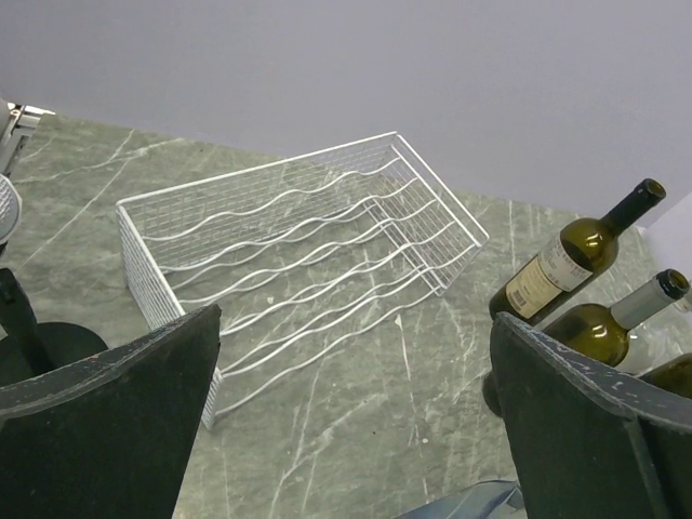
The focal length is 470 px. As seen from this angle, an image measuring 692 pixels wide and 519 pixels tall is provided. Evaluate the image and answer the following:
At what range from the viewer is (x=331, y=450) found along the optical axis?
51.8 centimetres

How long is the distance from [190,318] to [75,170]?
24.07 inches

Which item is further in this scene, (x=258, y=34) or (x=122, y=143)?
(x=122, y=143)

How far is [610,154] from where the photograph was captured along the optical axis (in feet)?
2.647

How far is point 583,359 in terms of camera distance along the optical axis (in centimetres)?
10.2

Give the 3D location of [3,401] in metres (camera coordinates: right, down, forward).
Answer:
(-0.053, 0.022, 0.075)

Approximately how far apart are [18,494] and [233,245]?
582 millimetres

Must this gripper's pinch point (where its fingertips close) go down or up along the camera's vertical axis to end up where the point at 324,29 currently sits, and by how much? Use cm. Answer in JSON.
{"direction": "up", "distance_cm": 31.8}

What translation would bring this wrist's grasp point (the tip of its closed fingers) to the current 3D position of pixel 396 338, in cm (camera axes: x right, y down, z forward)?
(6.6, 8.9, 48.0)

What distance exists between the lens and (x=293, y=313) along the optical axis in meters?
0.605

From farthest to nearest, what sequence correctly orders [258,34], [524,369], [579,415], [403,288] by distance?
[403,288] > [258,34] > [524,369] > [579,415]

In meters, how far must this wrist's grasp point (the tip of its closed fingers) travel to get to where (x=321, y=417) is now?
0.422

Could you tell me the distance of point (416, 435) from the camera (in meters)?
0.557

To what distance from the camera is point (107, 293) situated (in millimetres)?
550

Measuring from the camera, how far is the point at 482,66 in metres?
0.661

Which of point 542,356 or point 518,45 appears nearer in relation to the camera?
point 542,356

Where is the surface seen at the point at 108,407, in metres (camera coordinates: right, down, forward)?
(-0.043, 0.027, 0.087)

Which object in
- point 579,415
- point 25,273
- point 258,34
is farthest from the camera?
point 258,34

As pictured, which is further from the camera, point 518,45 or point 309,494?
point 518,45

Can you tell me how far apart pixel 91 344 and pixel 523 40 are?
65.8 centimetres

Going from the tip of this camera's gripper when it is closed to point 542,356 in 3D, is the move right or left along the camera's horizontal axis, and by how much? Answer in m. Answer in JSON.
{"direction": "right", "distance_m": 0.043}

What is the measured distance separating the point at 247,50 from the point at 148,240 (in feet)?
0.924

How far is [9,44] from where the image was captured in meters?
0.612

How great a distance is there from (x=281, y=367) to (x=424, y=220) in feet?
1.188

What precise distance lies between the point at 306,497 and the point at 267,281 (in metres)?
0.264

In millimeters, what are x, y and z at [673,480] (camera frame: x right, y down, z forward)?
(44, 30, 60)

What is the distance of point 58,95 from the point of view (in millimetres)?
671
